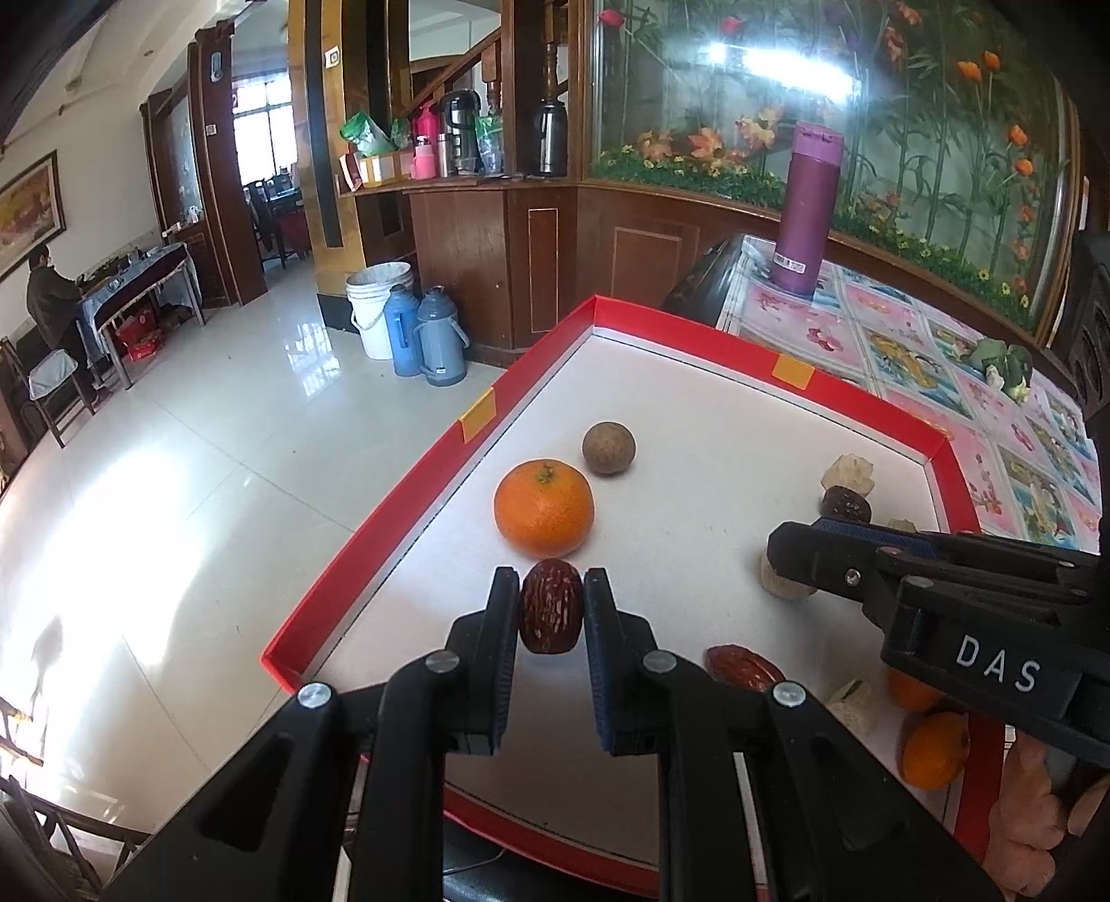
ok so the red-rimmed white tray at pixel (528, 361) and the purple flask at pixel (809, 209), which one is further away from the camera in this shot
the purple flask
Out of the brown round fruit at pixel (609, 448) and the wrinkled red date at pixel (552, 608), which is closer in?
the wrinkled red date
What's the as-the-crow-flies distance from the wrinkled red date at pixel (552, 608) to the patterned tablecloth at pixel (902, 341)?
about 51.8 centimeters
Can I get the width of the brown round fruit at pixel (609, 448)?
about 2.3 centimeters
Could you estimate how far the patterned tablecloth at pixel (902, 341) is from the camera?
about 35.9 centimeters
